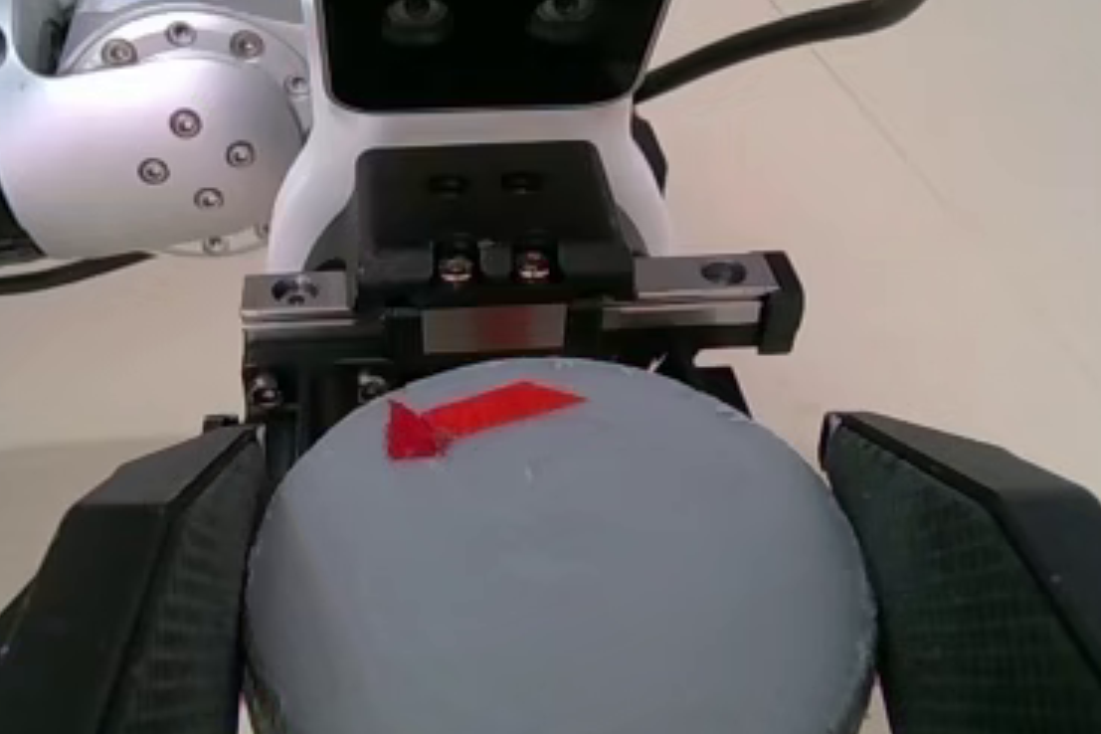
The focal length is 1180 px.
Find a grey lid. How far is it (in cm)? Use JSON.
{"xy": [568, 651], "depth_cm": 8.4}
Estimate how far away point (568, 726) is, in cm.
8.0
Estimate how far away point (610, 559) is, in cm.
9.0
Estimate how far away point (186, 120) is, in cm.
22.5
